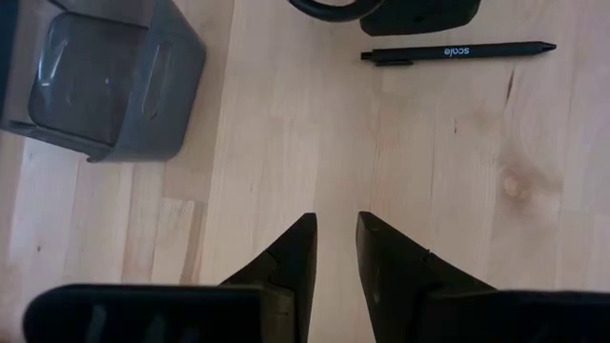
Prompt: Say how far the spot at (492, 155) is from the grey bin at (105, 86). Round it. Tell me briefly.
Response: Around 35 centimetres, point to point.

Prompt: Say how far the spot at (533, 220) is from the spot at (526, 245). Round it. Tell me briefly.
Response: Around 2 centimetres.

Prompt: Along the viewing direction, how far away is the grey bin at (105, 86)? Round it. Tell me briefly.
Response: Roughly 30 centimetres.

